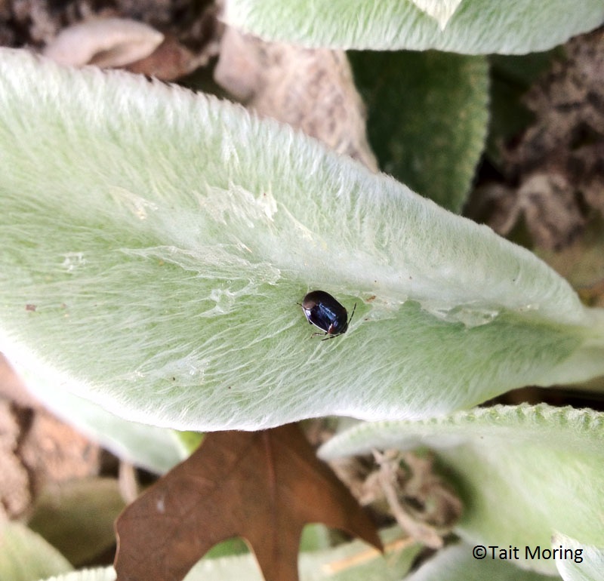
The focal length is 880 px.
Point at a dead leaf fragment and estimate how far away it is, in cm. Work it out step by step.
Location: (297, 89)
Endpoints: (221, 44), (377, 163)
Span in pixels = √((377 − 221)² + (163 − 44)²) = 196 px
Real span ≈ 2.4 cm
Distance = focal length × real span ÷ span in pixels = 880 × 2.4 ÷ 196 = 10.8 cm
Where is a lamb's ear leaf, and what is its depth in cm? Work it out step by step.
Location: (423, 114)
Endpoints: (396, 52), (463, 204)
Span in pixels = √((463 − 396)² + (204 − 52)²) = 166 px
Real span ≈ 2.1 cm
Distance = focal length × real span ÷ span in pixels = 880 × 2.1 ÷ 166 = 11.1 cm
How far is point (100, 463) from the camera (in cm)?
12.5
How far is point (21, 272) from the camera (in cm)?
7.5
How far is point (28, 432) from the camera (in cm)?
12.4
